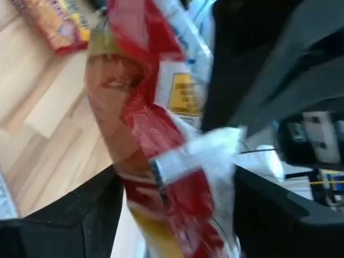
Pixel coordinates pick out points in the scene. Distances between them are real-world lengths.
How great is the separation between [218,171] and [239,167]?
0.67 inches

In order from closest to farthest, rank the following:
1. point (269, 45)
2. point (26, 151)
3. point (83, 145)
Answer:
point (269, 45) < point (26, 151) < point (83, 145)

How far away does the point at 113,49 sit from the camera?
82mm

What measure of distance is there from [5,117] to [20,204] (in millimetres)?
113

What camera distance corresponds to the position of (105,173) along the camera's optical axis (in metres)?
0.088

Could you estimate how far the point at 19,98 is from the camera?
0.305m

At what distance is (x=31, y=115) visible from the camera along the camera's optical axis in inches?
12.30

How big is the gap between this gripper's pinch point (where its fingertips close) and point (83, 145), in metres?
0.305

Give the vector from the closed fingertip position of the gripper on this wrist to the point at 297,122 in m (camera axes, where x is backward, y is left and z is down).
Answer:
(-0.059, -0.085, -0.024)

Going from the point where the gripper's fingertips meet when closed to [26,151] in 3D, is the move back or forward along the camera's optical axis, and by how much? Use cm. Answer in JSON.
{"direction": "forward", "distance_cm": 18.5}

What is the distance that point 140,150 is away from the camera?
3.10 inches

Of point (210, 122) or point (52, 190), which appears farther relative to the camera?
point (52, 190)

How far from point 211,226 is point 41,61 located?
369mm

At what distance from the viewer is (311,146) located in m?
0.167

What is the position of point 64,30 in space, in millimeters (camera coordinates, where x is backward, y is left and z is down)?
(-356, 171, -157)

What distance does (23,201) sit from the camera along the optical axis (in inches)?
10.86

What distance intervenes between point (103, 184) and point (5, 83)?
30.5 cm

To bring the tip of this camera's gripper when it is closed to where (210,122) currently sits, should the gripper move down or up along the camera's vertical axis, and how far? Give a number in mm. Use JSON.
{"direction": "up", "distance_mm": 22}

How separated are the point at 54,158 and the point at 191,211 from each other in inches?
11.82

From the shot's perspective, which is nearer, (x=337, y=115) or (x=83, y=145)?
(x=337, y=115)

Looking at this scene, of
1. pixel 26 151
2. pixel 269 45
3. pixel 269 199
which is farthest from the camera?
pixel 26 151

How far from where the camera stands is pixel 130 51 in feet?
0.266

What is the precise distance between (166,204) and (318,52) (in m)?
0.097

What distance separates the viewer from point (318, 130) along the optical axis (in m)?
0.161

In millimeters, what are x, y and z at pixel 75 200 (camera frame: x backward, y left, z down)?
(-65, 28, 21)

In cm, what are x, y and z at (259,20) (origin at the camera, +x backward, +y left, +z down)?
(-10.0, -3.6, -4.5)
